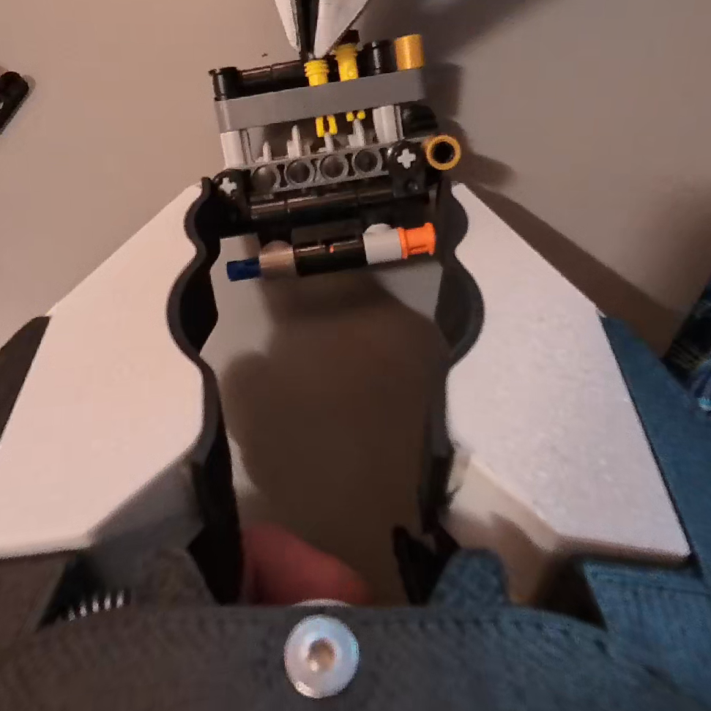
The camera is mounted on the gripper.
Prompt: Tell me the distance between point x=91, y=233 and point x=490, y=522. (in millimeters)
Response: They're about 135 mm apart.

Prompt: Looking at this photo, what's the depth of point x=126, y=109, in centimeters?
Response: It's 16.1 cm away.

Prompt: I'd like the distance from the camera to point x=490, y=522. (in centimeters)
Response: Somewhere near 7.2 cm.

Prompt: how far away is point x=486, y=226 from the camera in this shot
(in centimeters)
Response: Close to 11.1 cm.

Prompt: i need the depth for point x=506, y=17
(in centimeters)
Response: 16.4 cm.

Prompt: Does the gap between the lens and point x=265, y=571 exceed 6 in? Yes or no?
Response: No

